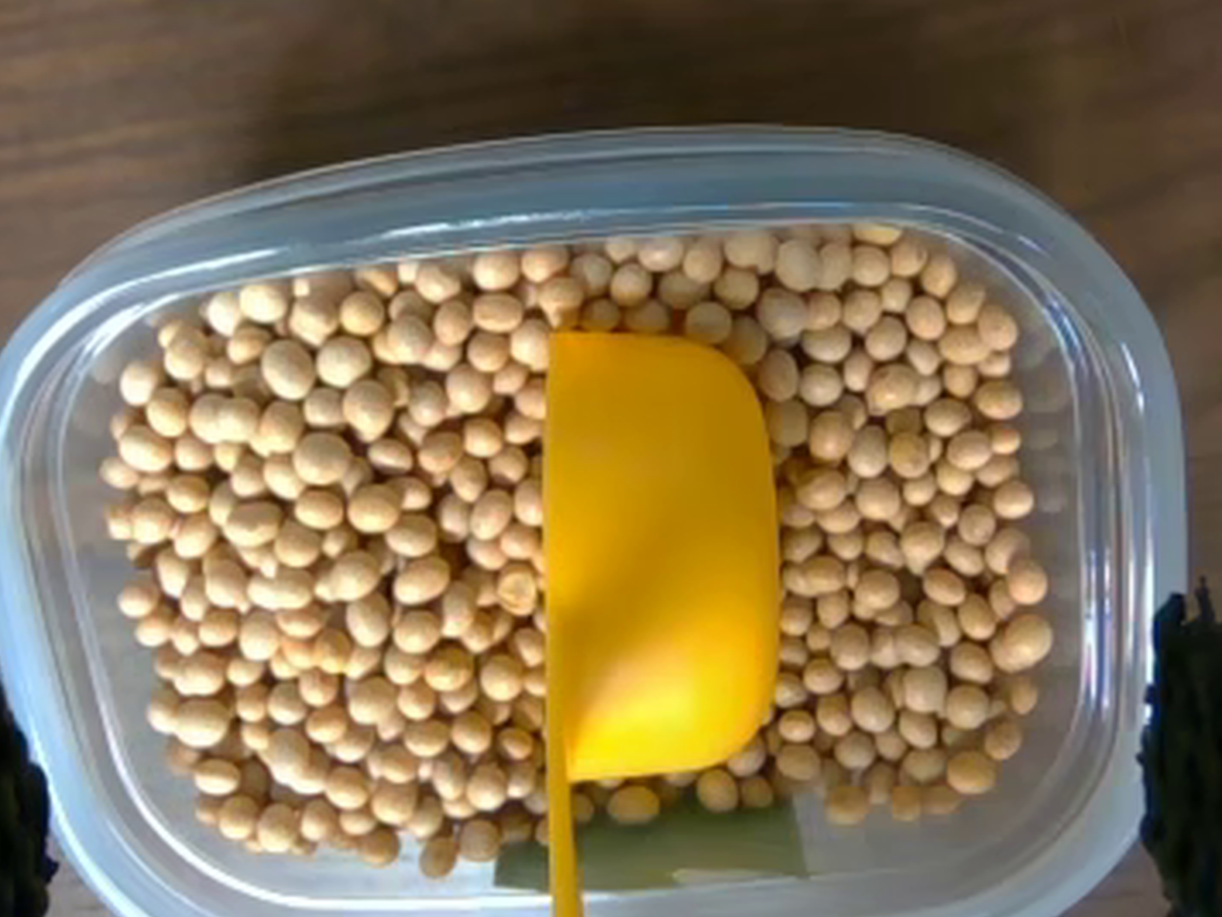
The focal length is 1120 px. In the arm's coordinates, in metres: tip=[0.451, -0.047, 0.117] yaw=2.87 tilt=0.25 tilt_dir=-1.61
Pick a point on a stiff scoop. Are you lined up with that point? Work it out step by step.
Stiff scoop: at (660, 551)
Where the gripper would land: (577, 542)
Gap right in the image: about 0.011 m
Gap up in the image: about -0.001 m
Image right, in the arm's axes = (cos(yaw), sin(yaw)) = (cos(2.87), sin(2.87)) = (-0.963, 0.268)
Image up, in the arm's axes = (-sin(yaw), cos(yaw)) = (-0.268, -0.963)
Move = gap right * image right + gap up * image up = 0.011 * (-0.963, 0.268) + (-0.001) * (-0.268, -0.963) = (-0.010, 0.004) m
New position = tip + move = (0.451, -0.047) + (-0.010, 0.004) = (0.441, -0.043) m
Length of the move = sqrt((-0.010)^2 + 0.004^2) = 0.011 m
Lined up (within 0.02 m)? 0.011 < 0.02, so yes
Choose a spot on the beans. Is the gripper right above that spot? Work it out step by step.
Beans: at (324, 534)
Where the gripper would land: (577, 542)
Gap right in the image: about -0.038 m
Gap up in the image: about -0.004 m
Image right, in the arm's axes = (cos(yaw), sin(yaw)) = (cos(2.87), sin(2.87)) = (-0.963, 0.268)
Image up, in the arm's axes = (-sin(yaw), cos(yaw)) = (-0.268, -0.963)
Move = gap right * image right + gap up * image up = -0.038 * (-0.963, 0.268) + (-0.004) * (-0.268, -0.963) = (0.038, -0.006) m
New position = tip + move = (0.451, -0.047) + (0.038, -0.006) = (0.489, -0.053) m
Length of the move = sqrt(0.038^2 + (-0.006)^2) = 0.038 m
Lined up (within 0.02 m)? 0.038 >= 0.02, so no
